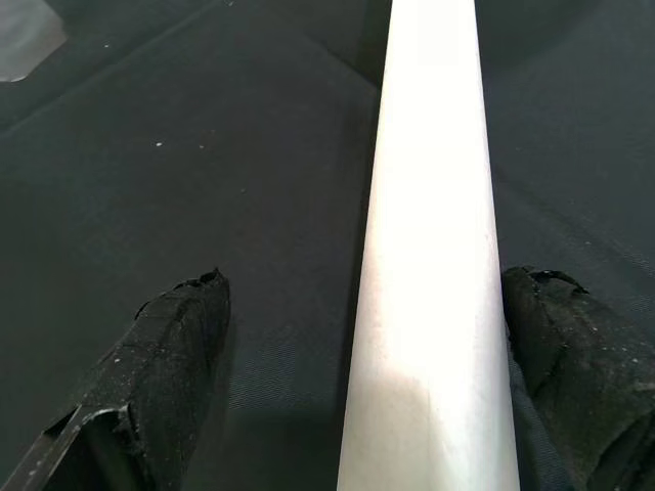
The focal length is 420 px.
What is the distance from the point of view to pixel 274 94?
0.176 metres

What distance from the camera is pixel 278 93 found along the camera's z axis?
0.577 ft

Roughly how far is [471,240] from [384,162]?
3.6cm

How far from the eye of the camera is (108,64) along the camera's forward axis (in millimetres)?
193

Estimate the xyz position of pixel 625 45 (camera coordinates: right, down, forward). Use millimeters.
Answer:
(120, -80, 167)

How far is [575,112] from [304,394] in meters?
0.140

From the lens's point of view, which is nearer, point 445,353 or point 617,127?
point 445,353

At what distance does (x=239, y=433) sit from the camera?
11.6 centimetres

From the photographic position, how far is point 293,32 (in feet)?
0.632

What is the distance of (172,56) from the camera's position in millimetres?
193

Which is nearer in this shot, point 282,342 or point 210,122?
point 282,342

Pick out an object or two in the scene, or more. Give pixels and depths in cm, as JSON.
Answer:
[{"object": "leg", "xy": [430, 256], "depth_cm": 9.3}]

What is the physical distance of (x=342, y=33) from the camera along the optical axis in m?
0.191

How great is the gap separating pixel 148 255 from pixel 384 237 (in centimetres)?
9.0

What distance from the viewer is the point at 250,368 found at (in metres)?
0.123

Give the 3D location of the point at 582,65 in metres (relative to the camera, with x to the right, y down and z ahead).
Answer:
(0.101, -0.070, 0.163)

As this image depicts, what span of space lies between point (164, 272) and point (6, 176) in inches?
3.36
